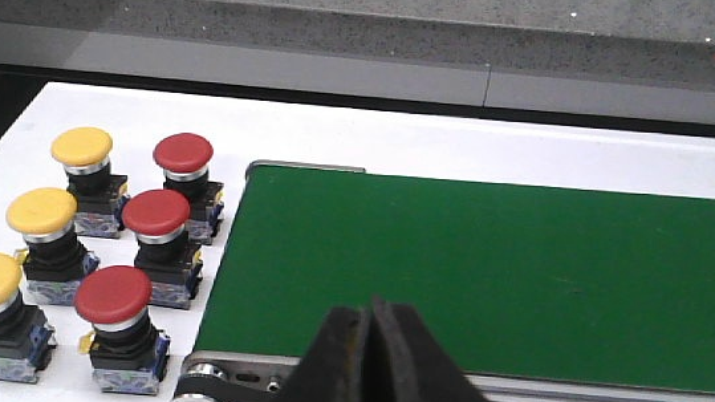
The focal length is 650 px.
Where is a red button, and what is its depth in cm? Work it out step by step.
Location: (113, 293)
Edges: (76, 294), (150, 294)
Size in pixels = 150 - 76 = 74 px
Real size ~ 3.7 cm
Distance from the camera = focal length * real size / size in pixels = 650 * 3.7 / 74 = 32.5 cm
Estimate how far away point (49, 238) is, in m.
0.386
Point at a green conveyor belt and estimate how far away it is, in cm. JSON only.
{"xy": [564, 284], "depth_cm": 36.6}
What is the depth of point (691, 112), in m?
0.595
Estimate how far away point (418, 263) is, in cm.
37.3
